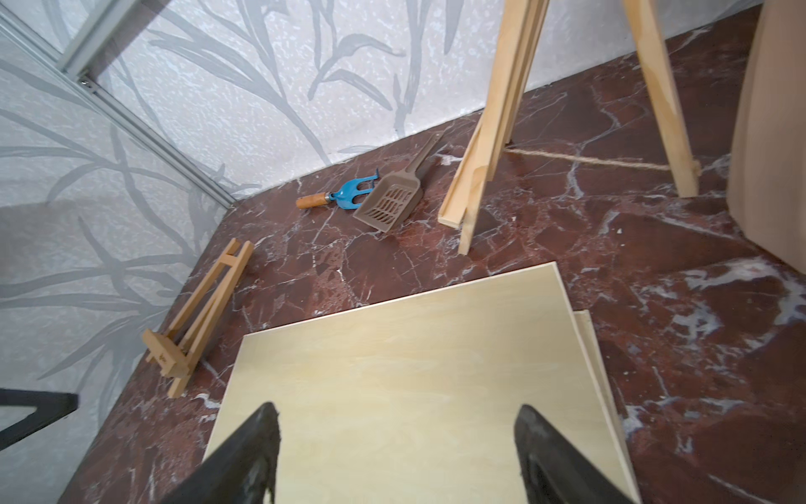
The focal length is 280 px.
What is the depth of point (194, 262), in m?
0.78
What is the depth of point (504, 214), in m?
0.36
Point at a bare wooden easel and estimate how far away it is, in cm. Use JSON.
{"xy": [516, 22], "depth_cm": 18.4}
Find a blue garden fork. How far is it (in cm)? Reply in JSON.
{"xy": [345, 195], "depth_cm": 53.8}
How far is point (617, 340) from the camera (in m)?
0.24
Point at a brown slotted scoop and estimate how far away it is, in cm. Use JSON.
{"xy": [396, 195], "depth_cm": 47.3}
